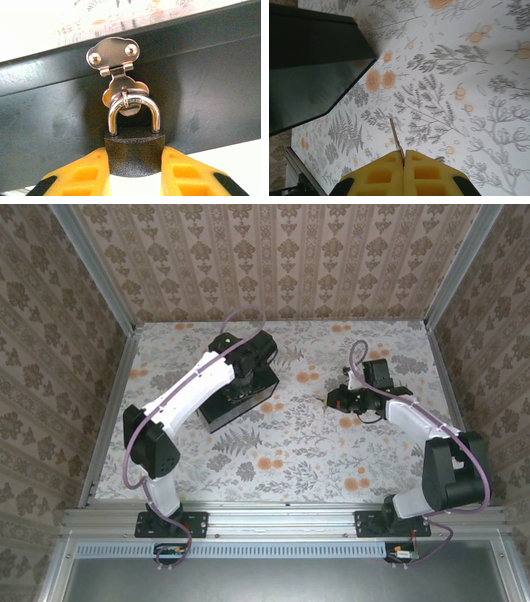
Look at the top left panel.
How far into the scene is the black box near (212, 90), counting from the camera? 3.1 in.
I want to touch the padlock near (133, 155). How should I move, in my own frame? Left: 0.0 in; up: 0.6 in; back: 0.5 in.
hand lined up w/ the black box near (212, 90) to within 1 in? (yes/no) No.
